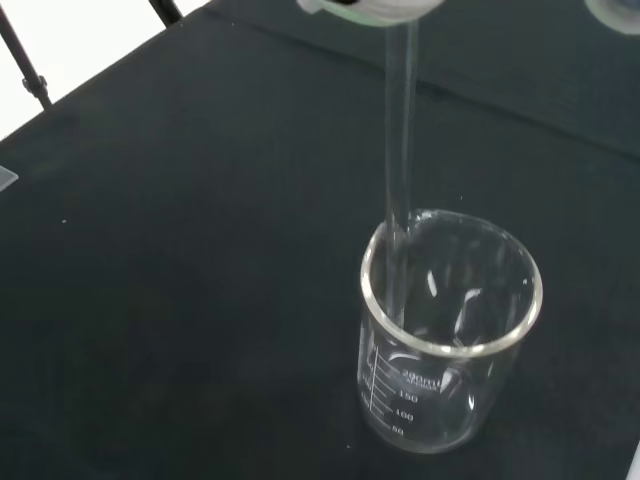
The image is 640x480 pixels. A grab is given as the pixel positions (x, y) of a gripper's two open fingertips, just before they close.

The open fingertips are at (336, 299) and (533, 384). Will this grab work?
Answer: Yes

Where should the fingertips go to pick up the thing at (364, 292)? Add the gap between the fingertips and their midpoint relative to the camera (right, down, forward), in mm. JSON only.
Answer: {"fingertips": [[335, 291], [553, 349]], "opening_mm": 90, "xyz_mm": [48, 32, 252]}

